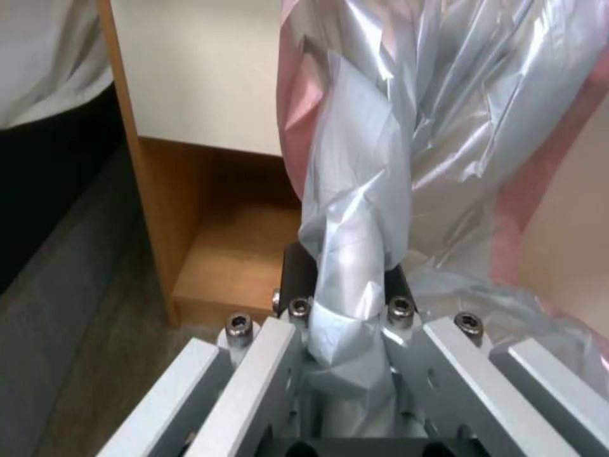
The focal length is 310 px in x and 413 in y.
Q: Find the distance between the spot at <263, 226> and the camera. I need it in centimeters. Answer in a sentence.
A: The picture puts the spot at <263, 226> at a depth of 59 cm.
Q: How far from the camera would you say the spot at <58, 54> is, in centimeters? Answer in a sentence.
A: The camera sees the spot at <58, 54> at a depth of 31 cm.
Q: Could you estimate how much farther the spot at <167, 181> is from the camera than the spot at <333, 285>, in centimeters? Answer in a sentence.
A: Seen from the camera, the spot at <167, 181> lies further off than the spot at <333, 285> by about 33 cm.
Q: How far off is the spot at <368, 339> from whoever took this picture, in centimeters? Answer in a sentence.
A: Along the camera's viewing axis, the spot at <368, 339> is 9 cm out.
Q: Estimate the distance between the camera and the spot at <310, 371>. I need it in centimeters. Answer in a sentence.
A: Looking through the camera, the spot at <310, 371> is about 10 cm away.
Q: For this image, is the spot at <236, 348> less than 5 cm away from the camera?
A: No.
